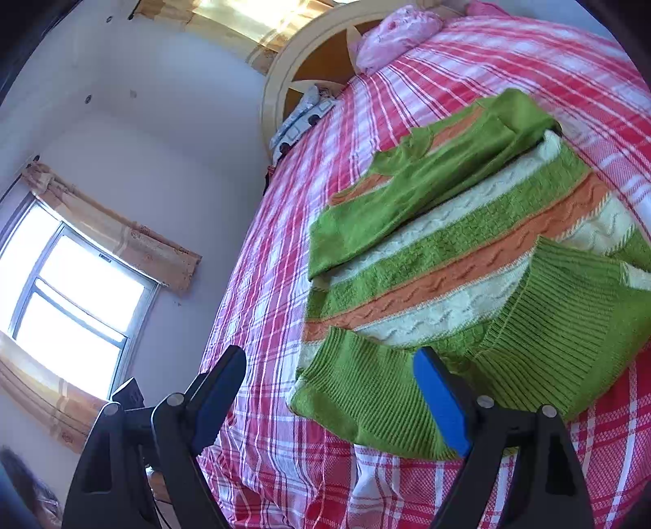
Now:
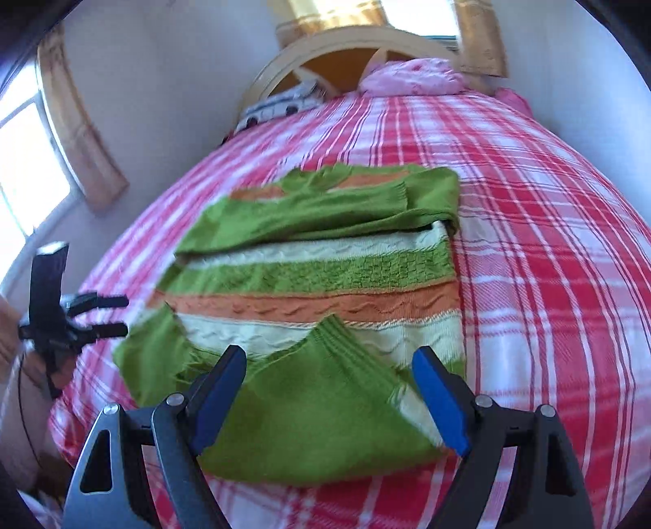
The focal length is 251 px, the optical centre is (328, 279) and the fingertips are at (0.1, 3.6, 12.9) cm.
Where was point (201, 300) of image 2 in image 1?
[377, 303]
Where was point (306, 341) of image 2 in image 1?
[527, 274]
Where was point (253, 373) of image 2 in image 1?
[500, 329]
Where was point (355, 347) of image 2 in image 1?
[574, 252]
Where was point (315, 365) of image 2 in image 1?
[550, 287]
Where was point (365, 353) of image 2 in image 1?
[583, 253]
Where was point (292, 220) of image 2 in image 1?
[422, 189]
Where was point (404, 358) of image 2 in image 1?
[605, 246]
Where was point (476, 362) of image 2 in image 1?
[642, 226]
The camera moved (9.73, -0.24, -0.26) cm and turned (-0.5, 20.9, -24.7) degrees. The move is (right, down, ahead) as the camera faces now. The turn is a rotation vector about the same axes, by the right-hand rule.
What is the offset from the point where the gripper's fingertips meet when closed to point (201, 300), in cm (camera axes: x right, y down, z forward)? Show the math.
Match in image 1: (377, 303)
Lens distortion: too large to triangulate
Depth ~ 28.0 cm
Right of the camera ~ -15.6 cm
Down from the camera ~ 2.5 cm
From the fingertips = (right, down, depth) - fingertips = (-15.6, 2.5, 28.0) - (0.1, 3.6, 12.9) = (-15.7, -1.1, 15.1) cm
If I closed now, would that point be between the fingertips? no
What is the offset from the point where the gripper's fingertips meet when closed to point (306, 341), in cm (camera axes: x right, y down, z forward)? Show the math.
Match in image 1: (527, 274)
Lens distortion: too large to triangulate
Depth ~ 19.2 cm
Right of the camera = (x - centre x) * depth / focal length = (306 - 328) * 19.2 / 251 = -1.7 cm
Down from the camera = (y - centre y) * depth / focal length = (341 - 279) * 19.2 / 251 = 4.7 cm
From the fingertips = (right, down, depth) - fingertips = (-1.7, 4.7, 19.2) - (0.1, 3.6, 12.9) = (-1.8, 1.1, 6.3) cm
If I closed now, would that point be between the fingertips? no
